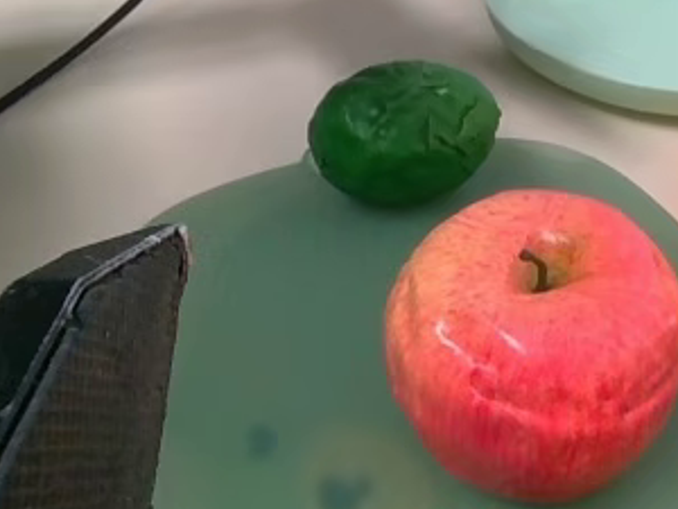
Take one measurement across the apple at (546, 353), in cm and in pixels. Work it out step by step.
Physical size ~ 7.5 cm
Edge pixels: (454, 215), (624, 469)
Size in the image = sqrt((624 - 454)**2 + (469 - 215)**2) = 306 px
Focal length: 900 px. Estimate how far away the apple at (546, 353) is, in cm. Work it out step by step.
Depth = focal length * physical size / size in the image = 900 * 7.5 / 306 = 22.1 cm
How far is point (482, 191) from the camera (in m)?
0.350
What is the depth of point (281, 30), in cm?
46.5
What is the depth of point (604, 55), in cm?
45.3
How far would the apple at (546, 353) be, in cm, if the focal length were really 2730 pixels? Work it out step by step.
Depth = focal length * physical size / size in the image = 2730 * 7.5 / 306 = 66.9 cm
